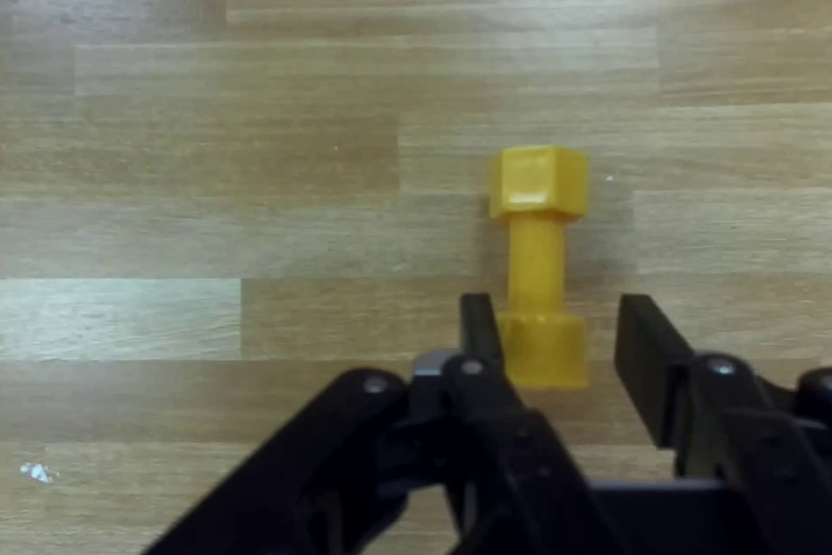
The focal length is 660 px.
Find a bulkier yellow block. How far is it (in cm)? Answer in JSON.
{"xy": [538, 195], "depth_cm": 18.3}
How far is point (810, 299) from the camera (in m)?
0.216
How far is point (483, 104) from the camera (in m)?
0.223
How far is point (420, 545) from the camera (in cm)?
20.9
